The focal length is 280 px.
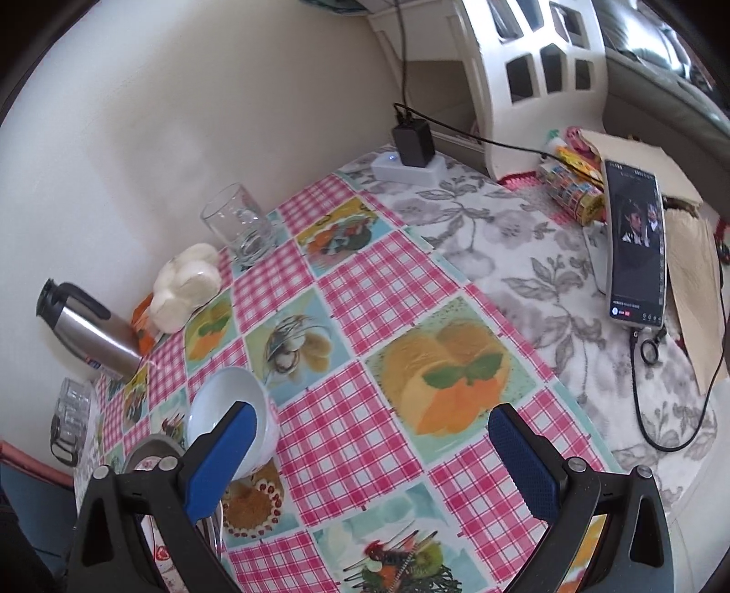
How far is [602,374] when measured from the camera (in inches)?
7.04

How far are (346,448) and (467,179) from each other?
0.378 meters

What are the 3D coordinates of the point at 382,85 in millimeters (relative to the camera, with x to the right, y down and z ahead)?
(25, -479, 417)

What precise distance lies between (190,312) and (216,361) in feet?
0.443

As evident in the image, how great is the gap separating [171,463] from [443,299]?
25.6 cm

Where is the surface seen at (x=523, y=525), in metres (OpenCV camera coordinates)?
(0.117, 0.156, 0.148)

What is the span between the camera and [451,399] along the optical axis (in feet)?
0.726

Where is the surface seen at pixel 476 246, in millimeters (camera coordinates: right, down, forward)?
(118, -84, 289)

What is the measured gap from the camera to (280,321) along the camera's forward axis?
329 millimetres

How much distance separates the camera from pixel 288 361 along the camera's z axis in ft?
0.977

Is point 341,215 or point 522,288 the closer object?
point 522,288

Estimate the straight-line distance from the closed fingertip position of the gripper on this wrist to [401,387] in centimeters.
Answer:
11.7

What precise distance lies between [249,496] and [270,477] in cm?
3.9

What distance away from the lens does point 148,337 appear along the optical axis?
1.322 ft

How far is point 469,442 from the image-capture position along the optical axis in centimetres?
19.9

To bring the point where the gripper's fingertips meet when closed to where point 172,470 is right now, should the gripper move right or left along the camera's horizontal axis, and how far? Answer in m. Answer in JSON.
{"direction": "left", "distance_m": 0.060}

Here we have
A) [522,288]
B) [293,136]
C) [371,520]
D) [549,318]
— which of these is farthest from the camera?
[293,136]

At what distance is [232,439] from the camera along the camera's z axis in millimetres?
87

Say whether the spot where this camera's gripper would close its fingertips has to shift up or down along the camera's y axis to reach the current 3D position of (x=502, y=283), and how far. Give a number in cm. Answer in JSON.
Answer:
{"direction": "up", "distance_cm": 7.4}

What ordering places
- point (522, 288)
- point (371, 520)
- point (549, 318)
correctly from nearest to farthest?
point (371, 520)
point (549, 318)
point (522, 288)

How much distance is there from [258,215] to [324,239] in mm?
108

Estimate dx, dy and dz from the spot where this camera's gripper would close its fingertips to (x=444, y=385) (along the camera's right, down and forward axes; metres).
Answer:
(0.062, 0.018, 0.101)

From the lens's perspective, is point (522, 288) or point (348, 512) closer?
point (348, 512)

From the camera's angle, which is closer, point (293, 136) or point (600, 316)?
point (600, 316)

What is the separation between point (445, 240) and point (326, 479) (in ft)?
0.923

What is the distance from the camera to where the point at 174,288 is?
0.368 m

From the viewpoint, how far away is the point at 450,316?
0.848ft
